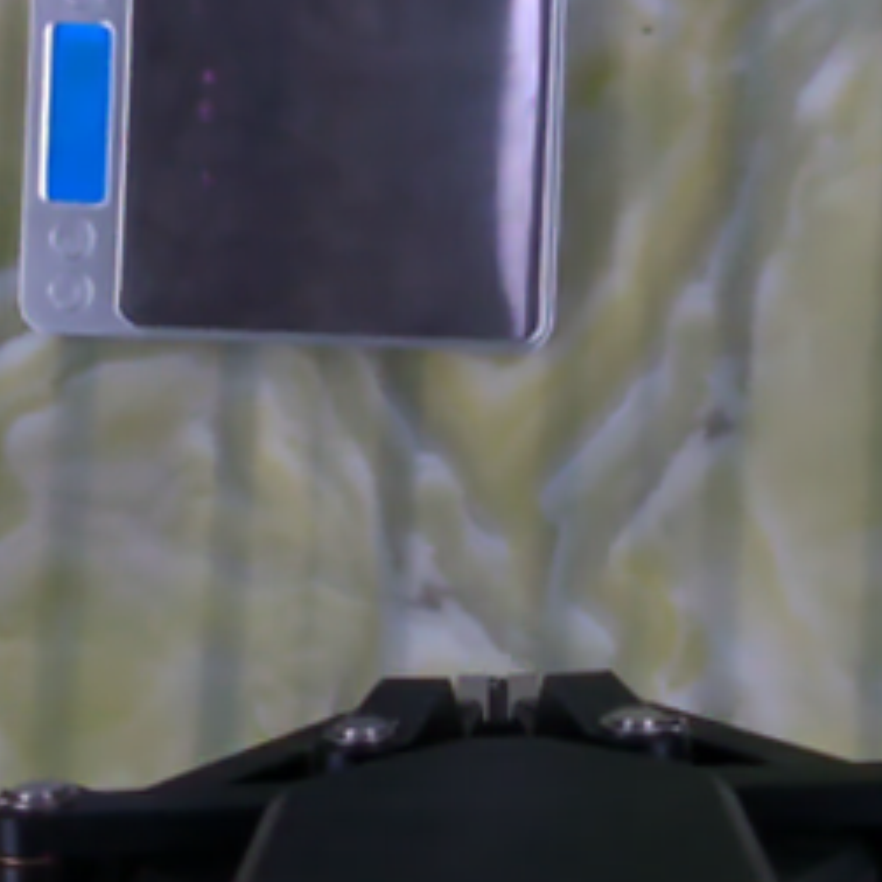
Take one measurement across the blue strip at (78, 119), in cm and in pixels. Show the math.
Physical size: about 4.2 cm
Endpoints: (75, 200), (82, 25)
Size in pixels = sqrt((82 - 75)^2 + (200 - 25)^2) = 175 px
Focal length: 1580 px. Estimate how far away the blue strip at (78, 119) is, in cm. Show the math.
Depth = focal length * physical size / size in pixels = 1580 * 4.2 / 175 = 37.9 cm
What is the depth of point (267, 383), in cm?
39.0
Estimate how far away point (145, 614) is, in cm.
39.0
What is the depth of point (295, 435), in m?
0.39
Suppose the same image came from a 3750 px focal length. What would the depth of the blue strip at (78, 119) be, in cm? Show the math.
Depth = focal length * physical size / size in pixels = 3750 * 4.2 / 175 = 90.0 cm
